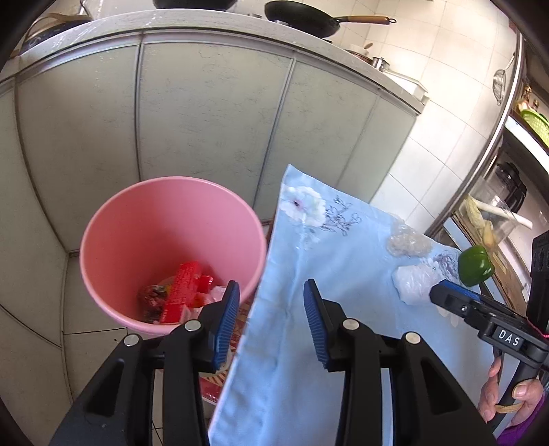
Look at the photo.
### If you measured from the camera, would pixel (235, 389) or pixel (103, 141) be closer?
Pixel (235, 389)

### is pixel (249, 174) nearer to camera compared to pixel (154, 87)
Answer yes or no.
No

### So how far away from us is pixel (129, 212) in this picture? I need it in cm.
About 25.3 centimeters

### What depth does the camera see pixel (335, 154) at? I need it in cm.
About 77.2 centimeters

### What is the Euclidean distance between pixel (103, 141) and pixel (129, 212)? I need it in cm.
About 32.4 centimeters

